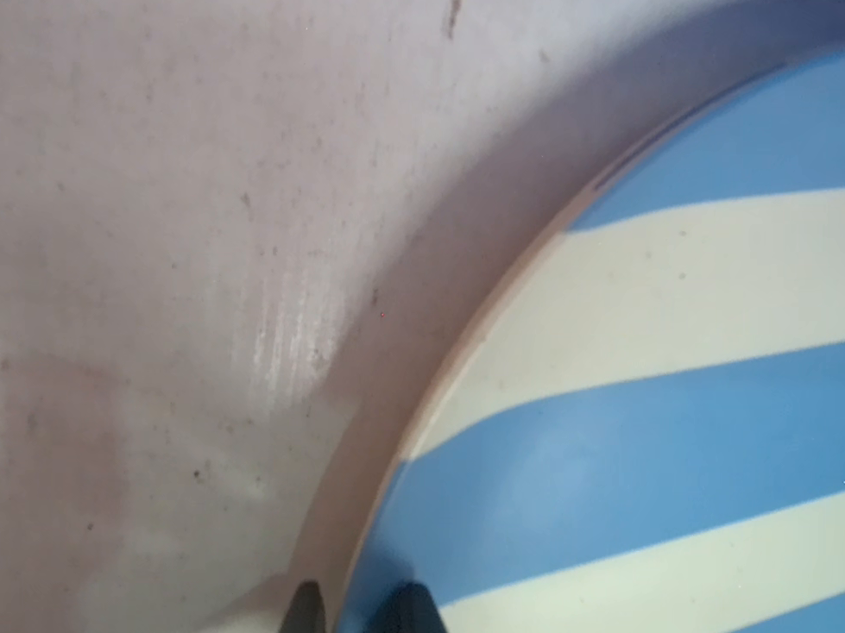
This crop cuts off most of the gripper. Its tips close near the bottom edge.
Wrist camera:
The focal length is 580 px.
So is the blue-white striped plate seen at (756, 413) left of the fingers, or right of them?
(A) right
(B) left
A
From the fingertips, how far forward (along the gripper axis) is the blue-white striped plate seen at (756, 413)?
2.3 centimeters
